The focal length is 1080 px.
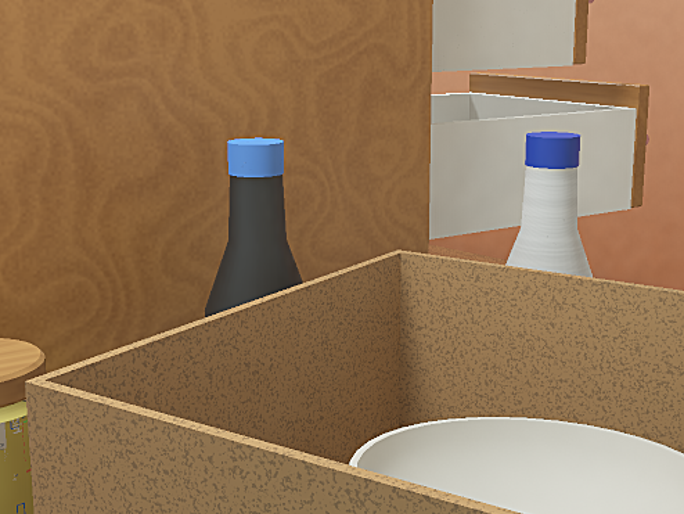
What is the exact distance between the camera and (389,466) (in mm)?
452

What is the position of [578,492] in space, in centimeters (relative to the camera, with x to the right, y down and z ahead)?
(10.1, 10.1, 46.5)

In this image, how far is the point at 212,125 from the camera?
643 mm

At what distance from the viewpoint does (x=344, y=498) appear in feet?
1.041

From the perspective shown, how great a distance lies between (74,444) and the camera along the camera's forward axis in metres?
0.383

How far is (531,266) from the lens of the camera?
60.7 centimetres

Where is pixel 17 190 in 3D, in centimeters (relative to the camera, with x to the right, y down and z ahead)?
(-17.5, -3.6, 58.5)

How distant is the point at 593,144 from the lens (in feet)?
2.842

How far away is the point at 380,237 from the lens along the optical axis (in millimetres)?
730

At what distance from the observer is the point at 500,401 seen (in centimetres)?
57.7

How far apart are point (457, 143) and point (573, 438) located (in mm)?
350

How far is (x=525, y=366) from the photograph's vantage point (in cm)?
56.5

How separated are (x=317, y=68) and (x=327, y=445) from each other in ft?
0.806

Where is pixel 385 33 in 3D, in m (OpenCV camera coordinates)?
(0.028, -0.144, 0.701)
